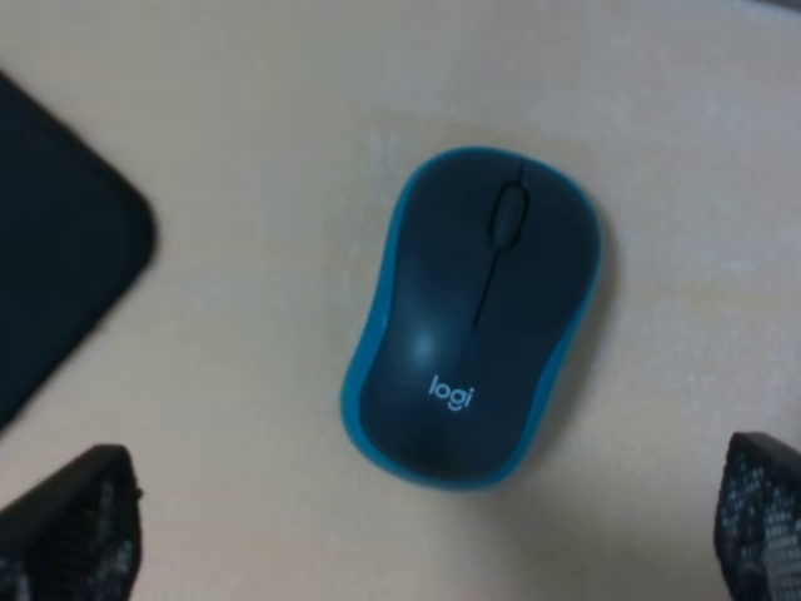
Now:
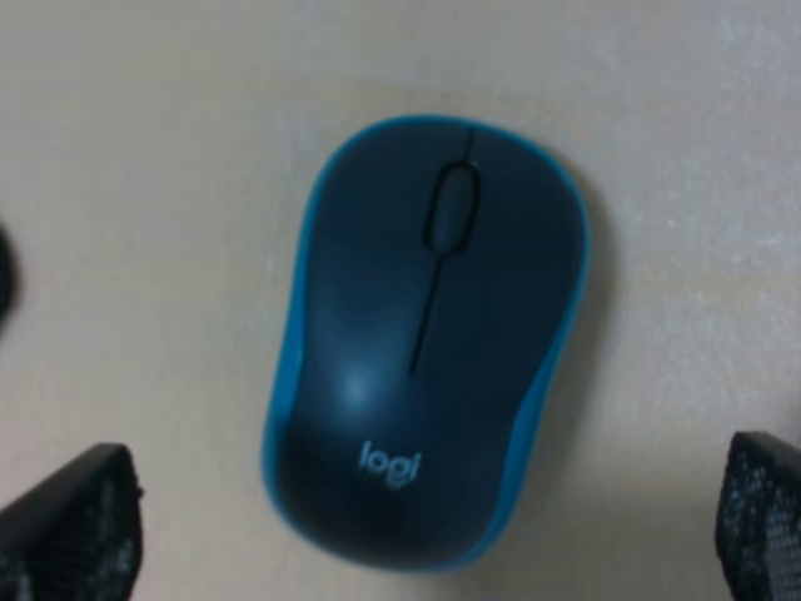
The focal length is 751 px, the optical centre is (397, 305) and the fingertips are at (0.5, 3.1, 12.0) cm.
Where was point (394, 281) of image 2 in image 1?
[464, 262]
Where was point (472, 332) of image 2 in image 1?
[518, 304]
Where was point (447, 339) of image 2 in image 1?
[500, 306]
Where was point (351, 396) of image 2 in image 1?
[426, 340]
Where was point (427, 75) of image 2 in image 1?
[487, 118]
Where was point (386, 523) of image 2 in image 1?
[442, 439]
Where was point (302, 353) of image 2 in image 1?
[389, 310]
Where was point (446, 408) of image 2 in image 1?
[495, 357]
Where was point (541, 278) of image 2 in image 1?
[568, 271]
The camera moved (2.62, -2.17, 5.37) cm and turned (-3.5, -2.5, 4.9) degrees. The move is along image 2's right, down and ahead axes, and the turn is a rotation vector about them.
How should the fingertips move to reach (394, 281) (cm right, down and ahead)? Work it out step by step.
Match in image 1: (464, 262)
Lens distortion: small
Corrected for the turn = (464, 262) rotated by (3.5, 2.5, -4.9) degrees = (492, 208)
Shift in x = 492 - 394 = 98 px
Pixels from centre = 492 - 397 = 95 px
Depth = (focal length * move right - pixels from centre * move ahead) / shift = (751 * 2.62 - 95 * 5.37) / 98 = (1967.62 - 510.15) / 98 = 1457.47 / 98 = 14.9 cm
Right of the camera = (x - centre x) * depth / focal length = (394 - 397) * 14.9 / 751 = -0.1 cm
Down from the camera = (y - centre y) * depth / focal length = (281 - 305) * 14.9 / 751 = -0.5 cm
From the fingertips = (right, down, depth) - fingertips = (-0.1, -0.5, 14.9) - (0.5, 3.1, 12.0) = (-0.6, -3.6, 2.9) cm
If I closed now, would that point be between the fingertips? no
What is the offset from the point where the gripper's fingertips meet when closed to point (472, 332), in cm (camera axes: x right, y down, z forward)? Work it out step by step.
Match in image 1: (518, 304)
Lens distortion: small
Corrected for the turn = (518, 304) rotated by (3.5, 2.5, -4.9) degrees = (550, 246)
Shift in y = 246 - 332 = -86 px
Pixels from centre = 246 - 305 = -59 px
Depth = (focal length * move down - pixels from centre * move ahead) / shift = (751 * (-2.17) - (-59) * 5.37) / (-86) = (-1629.67 - (-316.83)) / (-86) = -1312.84 / (-86) = 15.3 cm
Right of the camera = (x - centre x) * depth / focal length = (472 - 397) * 15.3 / 751 = 1.5 cm
Down from the camera = (y - centre y) * depth / focal length = (332 - 305) * 15.3 / 751 = 0.6 cm
From the fingertips = (right, down, depth) - fingertips = (1.5, 0.6, 15.3) - (0.5, 3.1, 12.0) = (1.0, -2.5, 3.3) cm
If I closed now, would that point be between the fingertips? no
